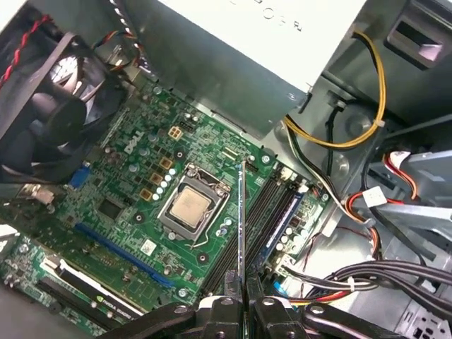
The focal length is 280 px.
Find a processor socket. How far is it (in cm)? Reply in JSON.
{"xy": [191, 205], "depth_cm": 27.7}
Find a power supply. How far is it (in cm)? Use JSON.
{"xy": [233, 49], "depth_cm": 15.1}
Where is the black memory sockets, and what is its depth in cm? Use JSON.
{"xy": [263, 205], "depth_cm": 28.0}
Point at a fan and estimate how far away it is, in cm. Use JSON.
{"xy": [42, 114], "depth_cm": 16.7}
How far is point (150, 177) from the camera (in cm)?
27.5
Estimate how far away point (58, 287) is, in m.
0.265
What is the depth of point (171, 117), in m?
0.288
